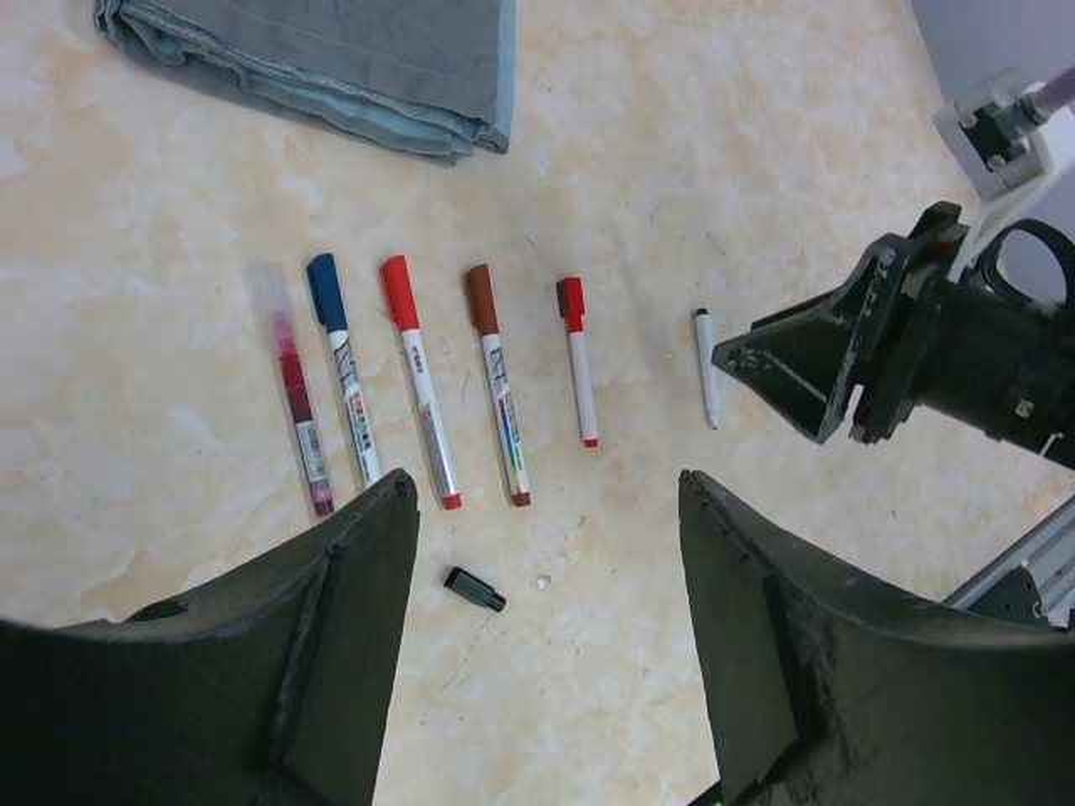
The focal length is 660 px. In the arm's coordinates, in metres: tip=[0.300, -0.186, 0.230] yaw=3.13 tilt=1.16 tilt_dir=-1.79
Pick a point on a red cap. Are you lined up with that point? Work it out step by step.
Red cap: pixel (393, 272)
Where the gripper would land if it went straight down: (376, 531)
Gap right in the image ≈ -0.003 m
Gap up in the image ≈ 0.137 m
Image right, in the arm's axes = (cos(yaw), sin(yaw)) = (cos(3.13), sin(3.13)) = (-1.000, 0.012)
Image up, in the arm's axes = (-sin(yaw), cos(yaw)) = (-0.012, -1.000)
Move = gap right · image right + gap up · image up = -0.003 · (-1.000, 0.012) + 0.137 · (-0.012, -1.000) = (0.001, -0.137) m
Target = tip + move = (0.300, -0.186) + (0.001, -0.137) = (0.301, -0.323) m
Length of the move = √(0.001² + (-0.137)²) = 0.137 m
Lined up (within 0.02 m)? 0.137 ≥ 0.02, so no
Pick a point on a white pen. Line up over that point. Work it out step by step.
White pen: pixel (702, 323)
Where the gripper would land if it went straight down: (376, 531)
Gap right in the image ≈ 0.212 m
Gap up in the image ≈ 0.145 m
Image right, in the arm's axes = (cos(yaw), sin(yaw)) = (cos(3.13), sin(3.13)) = (-1.000, 0.012)
Image up, in the arm's axes = (-sin(yaw), cos(yaw)) = (-0.012, -1.000)
Move = gap right · image right + gap up · image up = 0.212 · (-1.000, 0.012) + 0.145 · (-0.012, -1.000) = (-0.214, -0.142) m
Target = tip + move = (0.300, -0.186) + (-0.214, -0.142) = (0.086, -0.328) m
Length of the move = √((-0.214)² + (-0.142)²) = 0.257 m
Already lined up (within 0.02 m)? 0.257 ≥ 0.02, so no
